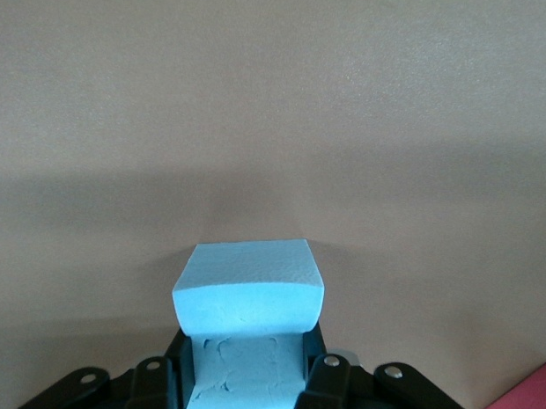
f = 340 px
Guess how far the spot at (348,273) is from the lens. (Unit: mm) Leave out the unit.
192
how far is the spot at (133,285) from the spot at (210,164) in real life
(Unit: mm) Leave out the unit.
81
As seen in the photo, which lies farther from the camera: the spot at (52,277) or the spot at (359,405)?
spot at (52,277)
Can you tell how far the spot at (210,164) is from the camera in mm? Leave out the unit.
178
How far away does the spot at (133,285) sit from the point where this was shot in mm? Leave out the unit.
189
